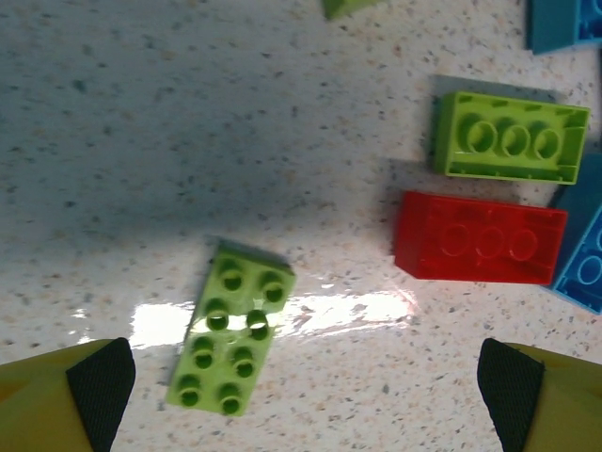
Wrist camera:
Operator: Reading the objects left to right like words in a sentence, does the red lego at pixel (458, 239) come after or before the blue brick at pixel (561, 24)?
Robot: before
Operator: If the red lego at pixel (458, 239) were nudged slightly to the left in the image, would the gap between it and the blue brick at pixel (561, 24) in the photo shrink?
Robot: no
